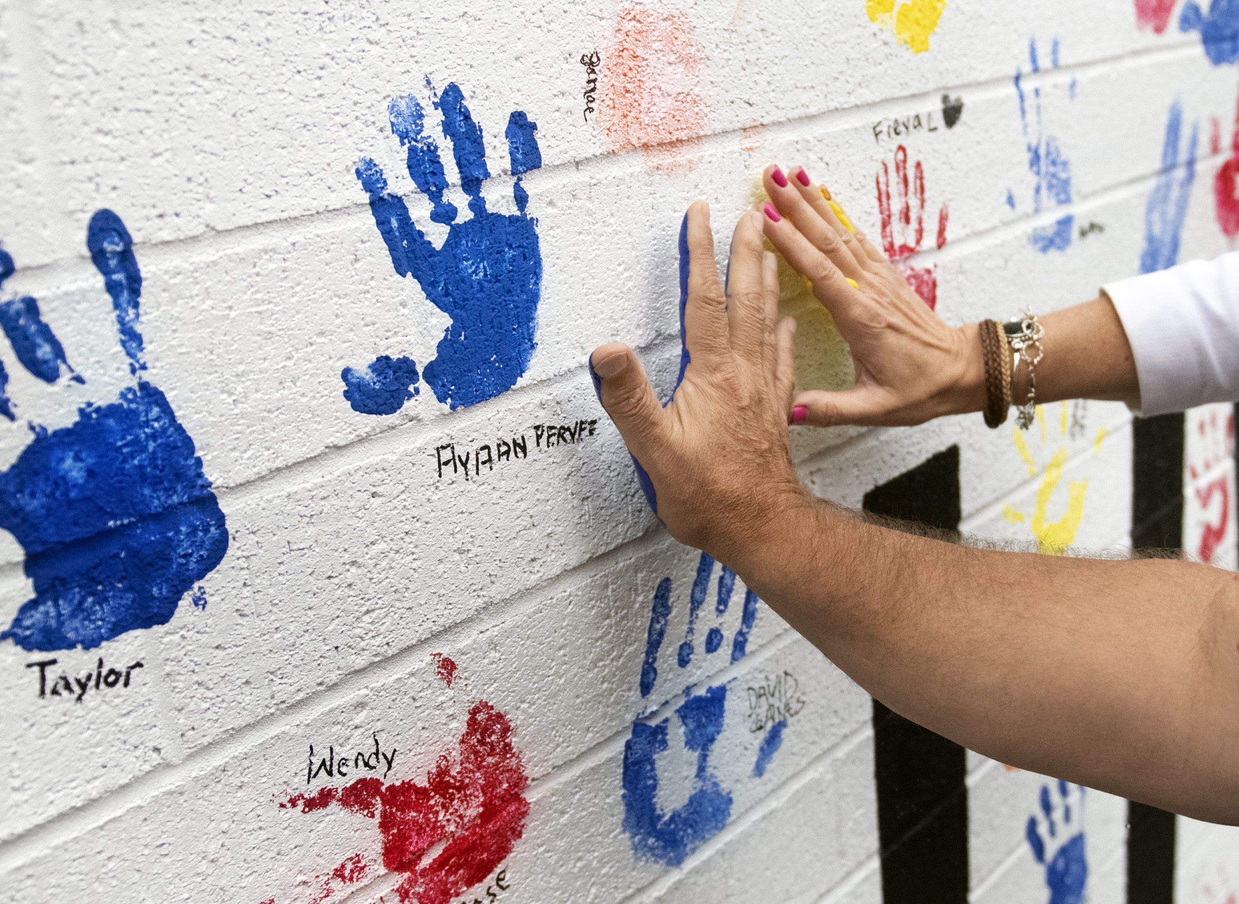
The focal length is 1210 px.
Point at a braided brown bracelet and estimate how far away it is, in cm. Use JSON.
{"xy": [995, 373], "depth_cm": 62.1}
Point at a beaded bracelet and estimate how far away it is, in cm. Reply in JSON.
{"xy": [1031, 355], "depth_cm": 62.9}
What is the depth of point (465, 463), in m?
0.505
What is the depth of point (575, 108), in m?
0.513
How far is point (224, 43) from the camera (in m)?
0.432
